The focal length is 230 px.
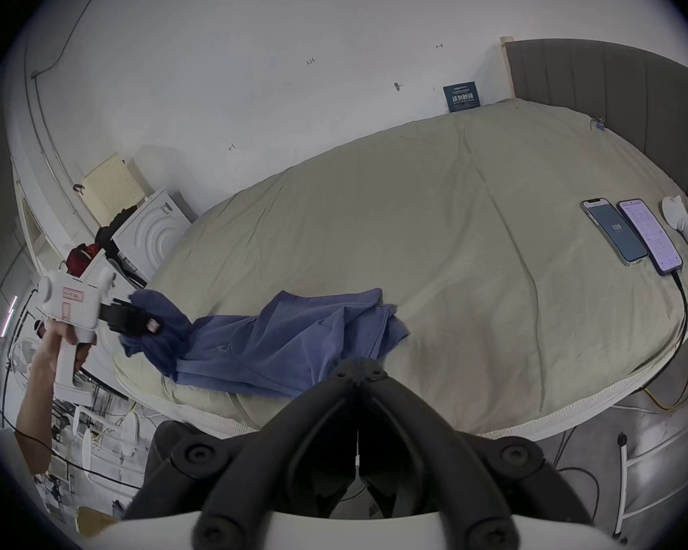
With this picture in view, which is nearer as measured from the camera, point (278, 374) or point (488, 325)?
point (488, 325)

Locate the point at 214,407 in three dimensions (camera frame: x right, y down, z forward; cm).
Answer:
(-22.1, 22.5, 30.9)

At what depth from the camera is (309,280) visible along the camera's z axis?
1.314 ft

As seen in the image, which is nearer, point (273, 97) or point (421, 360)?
point (421, 360)

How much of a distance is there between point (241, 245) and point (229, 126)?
936 millimetres

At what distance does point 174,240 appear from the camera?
1268 millimetres

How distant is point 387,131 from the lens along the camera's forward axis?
2.925 ft

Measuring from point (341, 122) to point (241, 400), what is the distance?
3.975 ft

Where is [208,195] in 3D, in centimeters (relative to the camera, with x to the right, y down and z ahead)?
(-97.1, -55.0, 139.3)

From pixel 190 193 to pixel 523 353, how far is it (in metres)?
1.916

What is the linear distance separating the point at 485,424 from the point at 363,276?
0.261 metres

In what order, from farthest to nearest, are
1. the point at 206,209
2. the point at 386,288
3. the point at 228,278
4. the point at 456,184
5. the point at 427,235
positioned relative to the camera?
1. the point at 206,209
2. the point at 228,278
3. the point at 456,184
4. the point at 427,235
5. the point at 386,288

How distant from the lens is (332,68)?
79.8 centimetres

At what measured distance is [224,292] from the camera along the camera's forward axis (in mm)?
503

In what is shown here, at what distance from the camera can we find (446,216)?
1.183 ft

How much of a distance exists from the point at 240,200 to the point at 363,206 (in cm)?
82.9

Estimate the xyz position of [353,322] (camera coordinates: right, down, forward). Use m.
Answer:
(0.011, 0.059, 0.281)

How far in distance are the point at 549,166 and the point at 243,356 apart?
2.171 ft

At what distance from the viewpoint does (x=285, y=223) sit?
0.597 meters

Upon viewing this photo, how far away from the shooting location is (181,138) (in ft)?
3.514

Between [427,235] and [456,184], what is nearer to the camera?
[427,235]

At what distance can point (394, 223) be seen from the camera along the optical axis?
40.7 centimetres

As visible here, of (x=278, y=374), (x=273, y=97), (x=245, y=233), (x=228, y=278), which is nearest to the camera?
(x=278, y=374)
